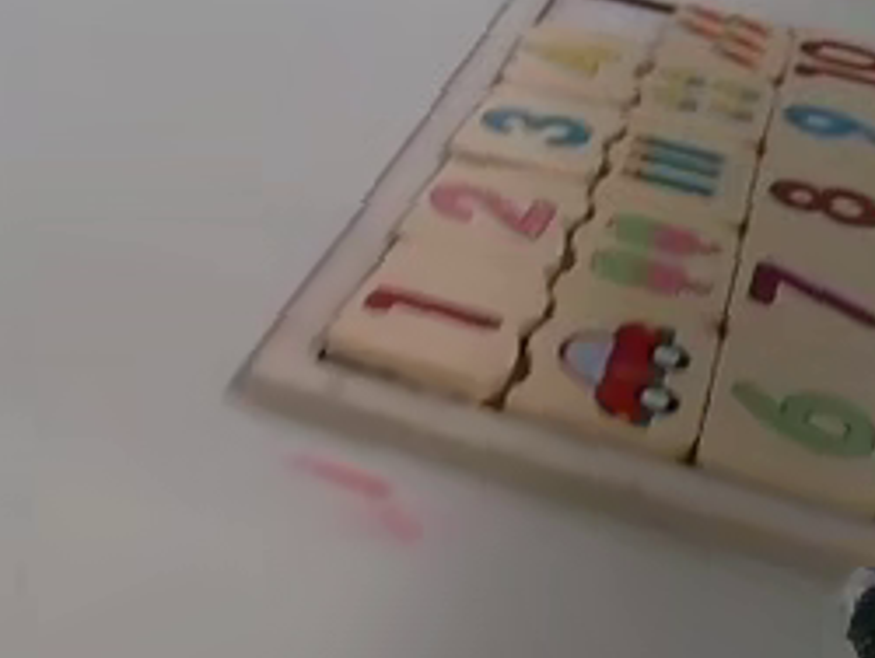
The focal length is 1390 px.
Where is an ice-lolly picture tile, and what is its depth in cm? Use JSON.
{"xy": [523, 131], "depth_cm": 27.3}
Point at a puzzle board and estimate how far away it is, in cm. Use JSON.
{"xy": [708, 271], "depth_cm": 23.7}
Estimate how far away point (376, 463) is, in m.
0.197
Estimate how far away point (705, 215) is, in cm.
25.3
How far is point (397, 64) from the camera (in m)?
0.302
